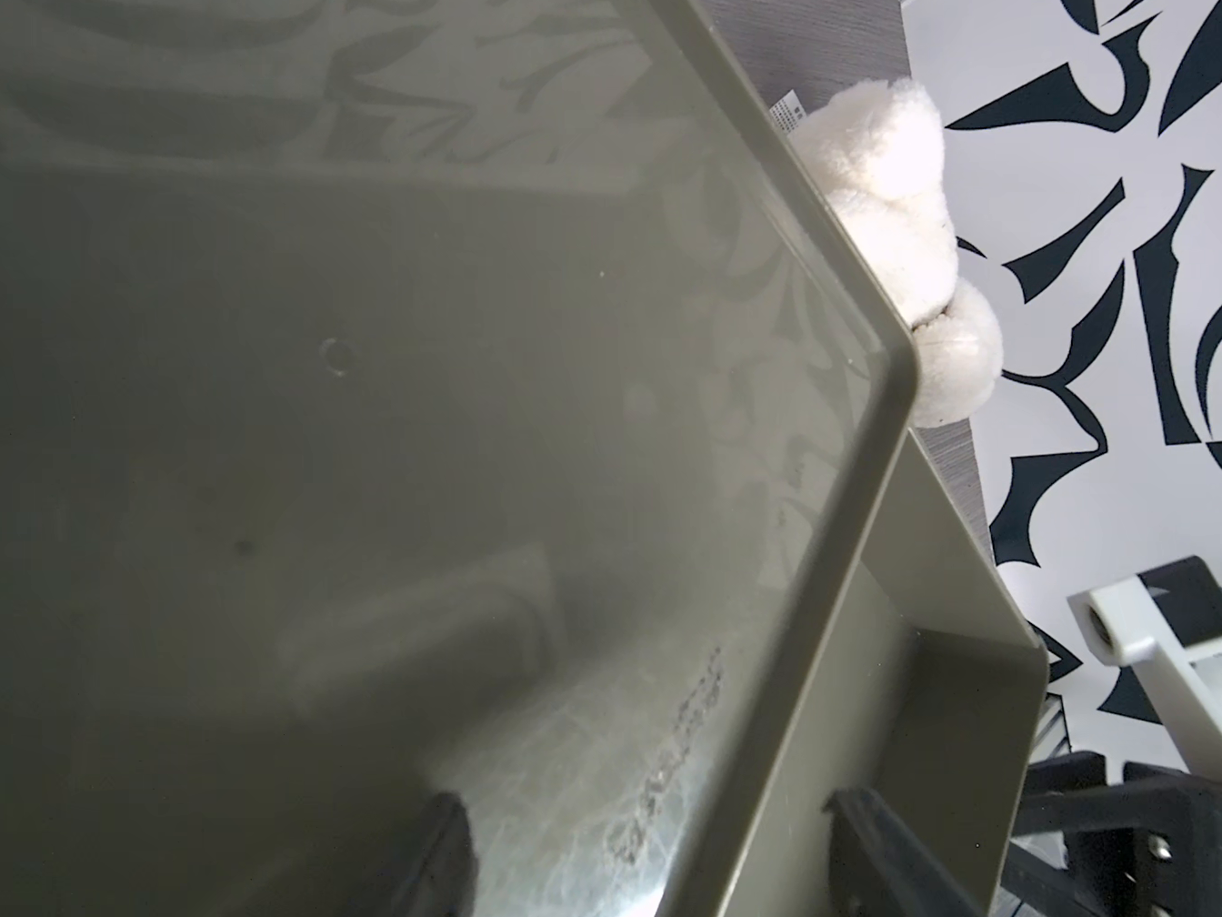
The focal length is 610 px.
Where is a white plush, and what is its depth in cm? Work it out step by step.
Pixel: (869, 146)
Opposite edges: (848, 89), (983, 401)
Apparent size = √((983 - 848)² + (401 - 89)²) = 340 px
Actual size ≈ 20.8 cm
Distance = focal length · actual size / apparent size = 610 · 20.8 / 340 = 37.3 cm
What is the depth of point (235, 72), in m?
0.084
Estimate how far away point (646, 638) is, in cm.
11.9
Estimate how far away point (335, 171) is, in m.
0.091
